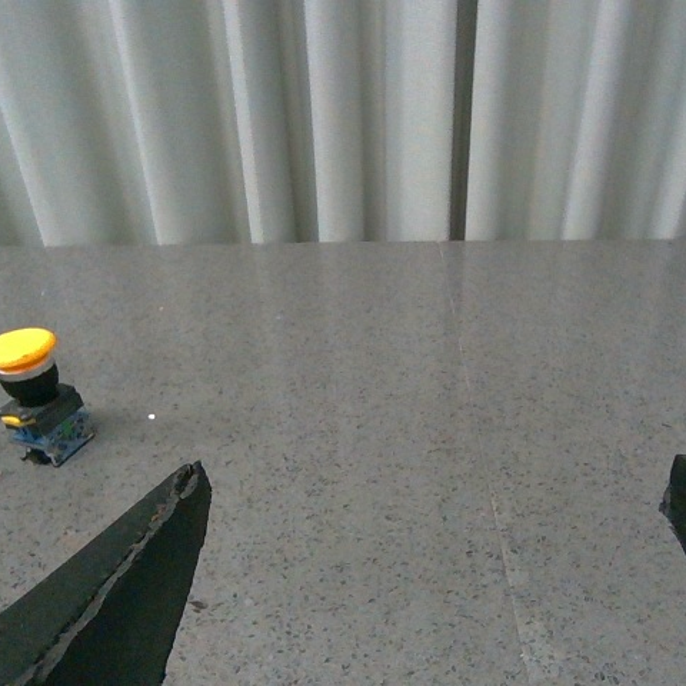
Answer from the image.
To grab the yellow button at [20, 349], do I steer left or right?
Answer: left
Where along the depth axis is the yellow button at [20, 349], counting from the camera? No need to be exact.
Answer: 0.31 m
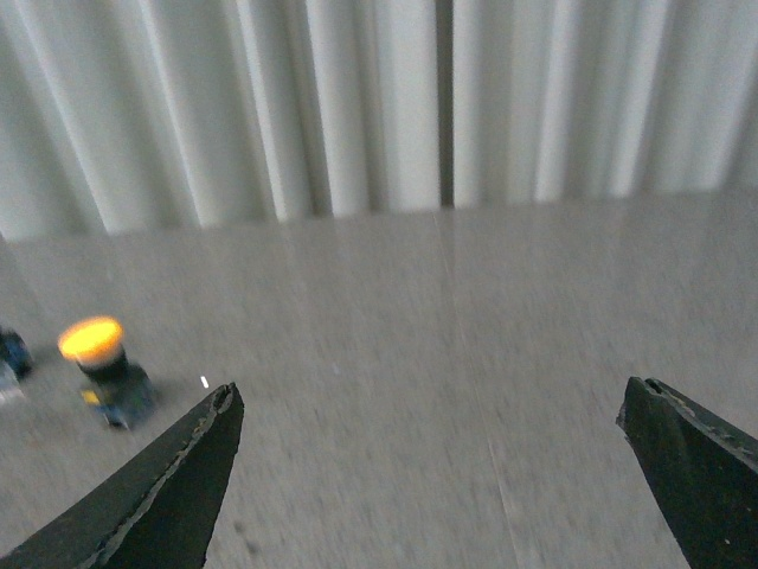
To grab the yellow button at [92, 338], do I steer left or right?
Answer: left
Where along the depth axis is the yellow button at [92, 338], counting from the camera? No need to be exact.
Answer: 0.32 m
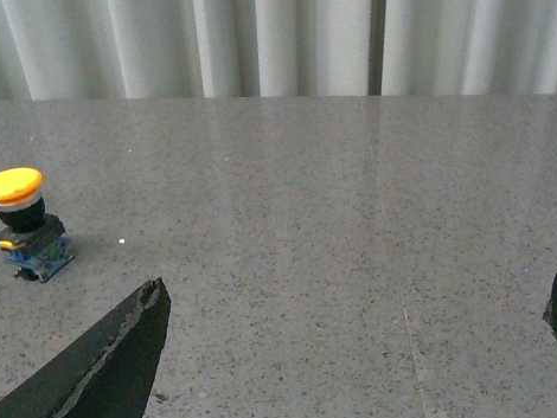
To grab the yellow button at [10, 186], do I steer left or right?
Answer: left
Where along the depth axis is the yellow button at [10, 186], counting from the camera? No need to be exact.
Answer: 0.31 m
